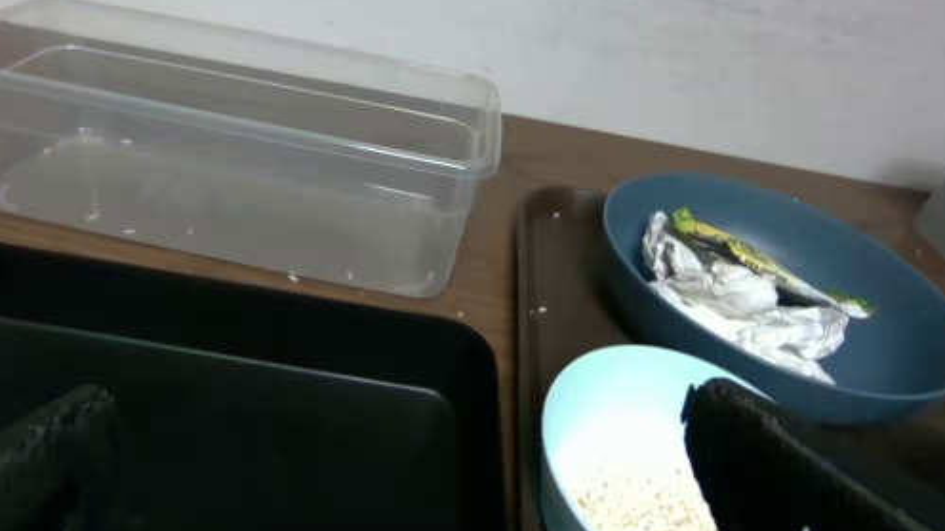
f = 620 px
the bowl near (900,366) distance from fingertips (cm): 37
